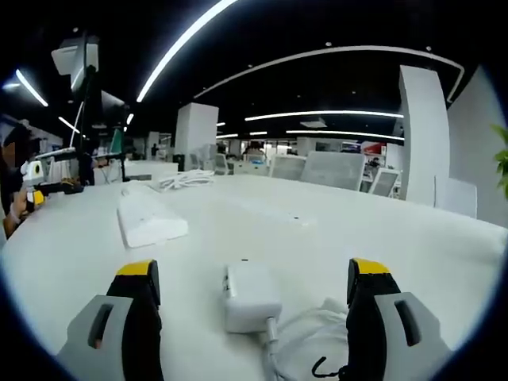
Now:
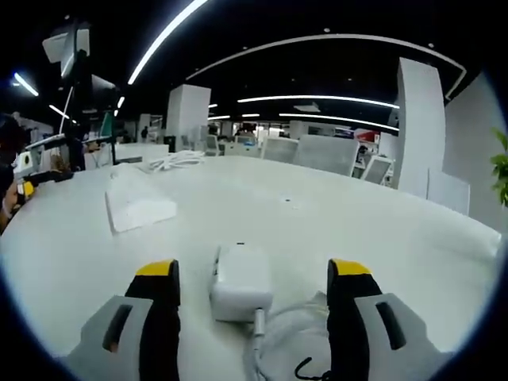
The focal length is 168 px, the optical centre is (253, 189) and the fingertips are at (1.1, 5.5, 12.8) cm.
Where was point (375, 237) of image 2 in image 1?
[382, 249]
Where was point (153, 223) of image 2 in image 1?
[166, 240]
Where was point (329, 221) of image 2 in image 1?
[337, 236]
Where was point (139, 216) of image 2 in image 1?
[152, 233]
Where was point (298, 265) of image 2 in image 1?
[306, 279]
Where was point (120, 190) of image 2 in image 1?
[131, 207]
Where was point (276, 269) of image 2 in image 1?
[285, 285]
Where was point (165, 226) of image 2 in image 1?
[177, 244]
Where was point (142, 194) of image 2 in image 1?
[153, 211]
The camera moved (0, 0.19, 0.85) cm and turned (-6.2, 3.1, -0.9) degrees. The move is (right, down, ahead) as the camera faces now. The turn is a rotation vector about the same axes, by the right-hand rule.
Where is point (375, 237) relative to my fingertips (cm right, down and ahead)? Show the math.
Same point in image 1: (382, 249)
Lens distortion: too large to triangulate
Depth by eye ≈ 20.1 cm
Right of the camera ≈ 19.0 cm
Down from the camera ≈ 7.4 cm
Offset = (right, down, depth) - fingertips = (19.0, 7.4, 20.1) - (1.1, 5.5, 12.8) = (17.9, 1.9, 7.3) cm
Between the fingers? no
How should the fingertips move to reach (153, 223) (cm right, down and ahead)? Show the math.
Same point in image 1: (166, 240)
Lens distortion: too large to triangulate
Depth by eye ≈ 19.4 cm
Right of the camera ≈ -13.3 cm
Down from the camera ≈ 4.5 cm
Offset = (right, down, depth) - fingertips = (-13.3, 4.5, 19.4) - (1.1, 5.5, 12.8) = (-14.4, -1.0, 6.6) cm
Between the fingers? no
